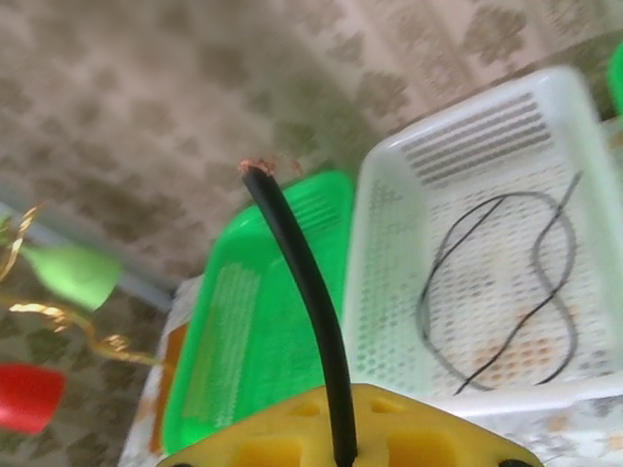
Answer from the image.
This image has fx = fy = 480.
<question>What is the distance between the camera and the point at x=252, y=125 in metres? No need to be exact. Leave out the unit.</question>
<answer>0.64</answer>
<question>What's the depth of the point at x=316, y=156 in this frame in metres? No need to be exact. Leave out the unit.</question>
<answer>0.67</answer>
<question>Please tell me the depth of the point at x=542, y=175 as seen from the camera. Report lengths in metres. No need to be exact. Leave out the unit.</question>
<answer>0.54</answer>
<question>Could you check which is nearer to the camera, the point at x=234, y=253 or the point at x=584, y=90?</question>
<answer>point at x=584, y=90</answer>
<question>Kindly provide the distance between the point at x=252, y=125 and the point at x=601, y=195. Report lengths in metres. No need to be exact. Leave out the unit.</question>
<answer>0.43</answer>
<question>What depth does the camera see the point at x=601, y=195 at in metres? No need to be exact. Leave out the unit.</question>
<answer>0.38</answer>
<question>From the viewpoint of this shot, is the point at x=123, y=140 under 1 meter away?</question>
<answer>yep</answer>
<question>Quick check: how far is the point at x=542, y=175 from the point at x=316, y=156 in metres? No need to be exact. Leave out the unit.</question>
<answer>0.29</answer>
